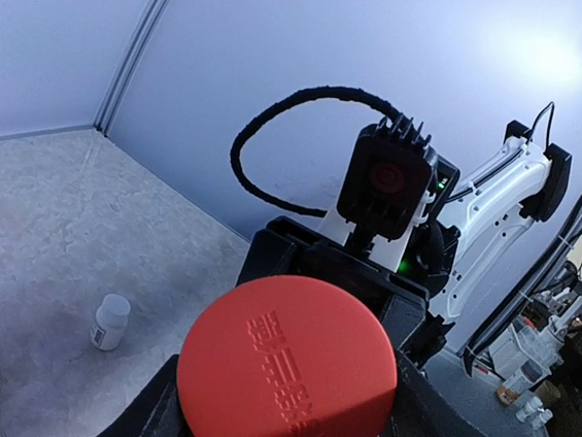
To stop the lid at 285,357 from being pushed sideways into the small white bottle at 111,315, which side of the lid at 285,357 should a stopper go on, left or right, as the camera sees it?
Left.

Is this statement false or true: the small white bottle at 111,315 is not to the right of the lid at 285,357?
True.

